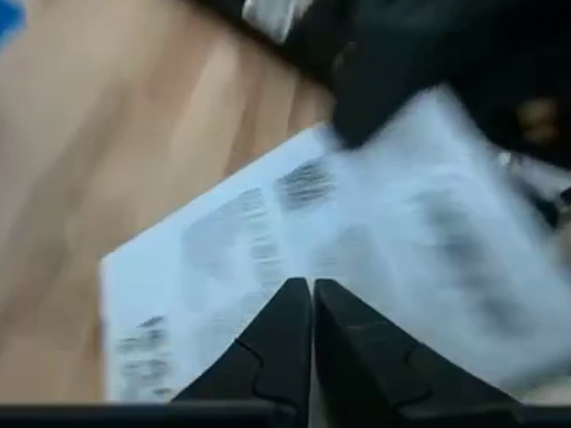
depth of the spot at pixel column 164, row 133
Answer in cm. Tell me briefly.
Somewhere near 34.0 cm.
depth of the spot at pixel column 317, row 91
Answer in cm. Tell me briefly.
Somewhere near 48.8 cm.
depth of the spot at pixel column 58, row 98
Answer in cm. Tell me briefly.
Somewhere near 30.1 cm.
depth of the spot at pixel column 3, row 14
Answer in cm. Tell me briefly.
Somewhere near 26.9 cm.
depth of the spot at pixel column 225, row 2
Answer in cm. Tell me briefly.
Somewhere near 45.1 cm.
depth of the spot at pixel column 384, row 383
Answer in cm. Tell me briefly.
Somewhere near 6.3 cm.
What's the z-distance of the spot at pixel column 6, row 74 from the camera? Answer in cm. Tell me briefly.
Approximately 28.7 cm.
